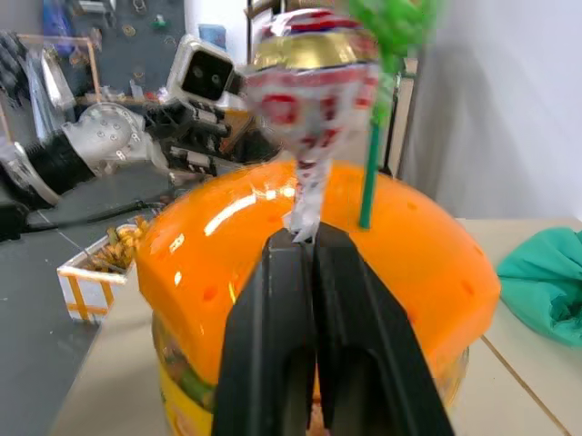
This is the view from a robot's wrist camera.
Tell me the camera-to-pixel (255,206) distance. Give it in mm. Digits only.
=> 144
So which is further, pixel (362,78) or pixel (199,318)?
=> pixel (199,318)
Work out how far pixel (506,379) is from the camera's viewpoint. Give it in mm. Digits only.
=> 339
